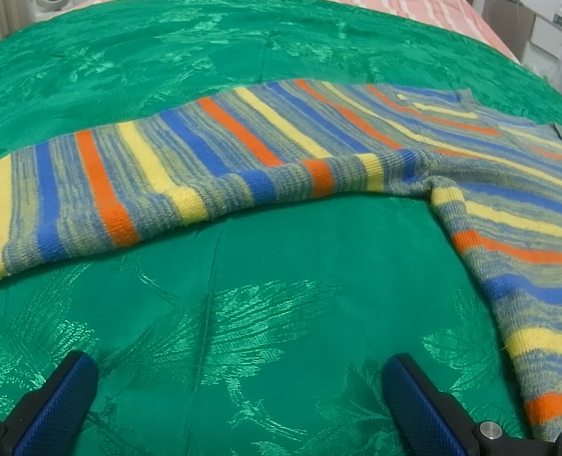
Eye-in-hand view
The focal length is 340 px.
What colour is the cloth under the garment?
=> The cloth is green.
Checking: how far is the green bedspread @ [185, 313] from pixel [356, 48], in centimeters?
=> 39.3
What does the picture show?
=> A striped knitted garment is spread out on a shiny, leaf-patterned cloth, with two gripper fingers at the bottom edge.
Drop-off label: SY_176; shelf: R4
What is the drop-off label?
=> SY_176
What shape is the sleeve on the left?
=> It is a long, roughly straight tube lying flat.
